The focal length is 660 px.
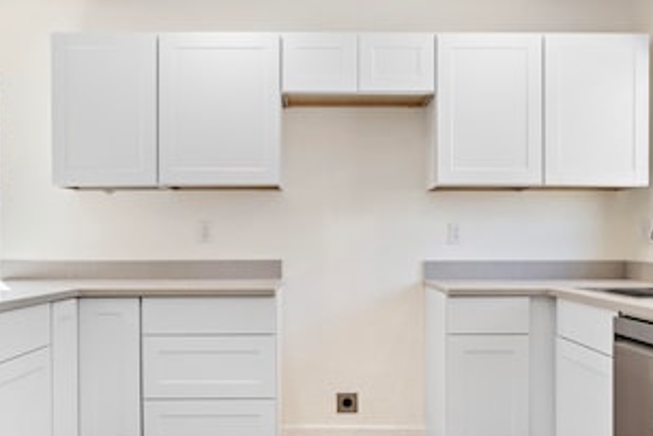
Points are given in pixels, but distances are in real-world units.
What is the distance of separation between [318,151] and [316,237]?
46 cm

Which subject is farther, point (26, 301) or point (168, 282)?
point (168, 282)

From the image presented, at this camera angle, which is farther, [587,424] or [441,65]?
[441,65]

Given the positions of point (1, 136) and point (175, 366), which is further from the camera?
point (1, 136)

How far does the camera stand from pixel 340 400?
11.4 feet

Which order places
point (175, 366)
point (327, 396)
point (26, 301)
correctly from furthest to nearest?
1. point (327, 396)
2. point (175, 366)
3. point (26, 301)

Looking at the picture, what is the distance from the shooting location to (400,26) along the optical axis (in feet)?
11.7

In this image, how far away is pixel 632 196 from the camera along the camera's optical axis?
3.47m

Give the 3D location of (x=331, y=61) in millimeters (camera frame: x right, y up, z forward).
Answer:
(25, 744, 3203)

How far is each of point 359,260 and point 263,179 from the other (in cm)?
72

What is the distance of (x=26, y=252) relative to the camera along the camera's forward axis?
3.50 meters

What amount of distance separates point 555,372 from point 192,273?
186 cm

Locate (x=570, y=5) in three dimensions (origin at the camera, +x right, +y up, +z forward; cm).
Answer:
(130, 112, 359)

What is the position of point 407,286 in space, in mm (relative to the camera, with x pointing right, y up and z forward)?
(431, -372, 3523)

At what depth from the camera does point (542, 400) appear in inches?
114

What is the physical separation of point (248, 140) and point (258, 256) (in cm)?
66

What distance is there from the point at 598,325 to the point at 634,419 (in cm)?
43

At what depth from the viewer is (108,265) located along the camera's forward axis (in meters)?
3.49

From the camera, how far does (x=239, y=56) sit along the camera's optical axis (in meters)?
3.20

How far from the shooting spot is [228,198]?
139 inches

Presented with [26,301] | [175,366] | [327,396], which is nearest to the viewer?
[26,301]

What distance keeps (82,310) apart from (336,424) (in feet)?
4.72

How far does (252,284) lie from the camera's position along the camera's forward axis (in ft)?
9.82
